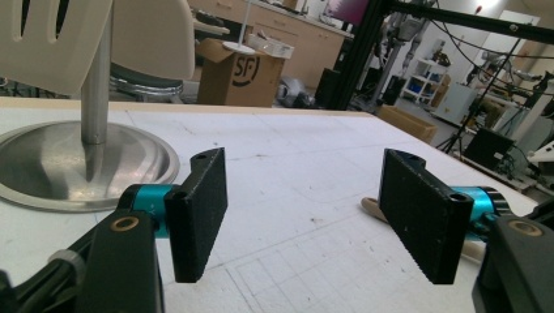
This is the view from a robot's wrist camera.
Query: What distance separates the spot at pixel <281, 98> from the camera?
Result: 104 in.
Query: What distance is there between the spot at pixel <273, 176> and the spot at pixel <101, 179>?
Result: 7 in.
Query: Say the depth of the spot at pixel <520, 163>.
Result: 106 in.
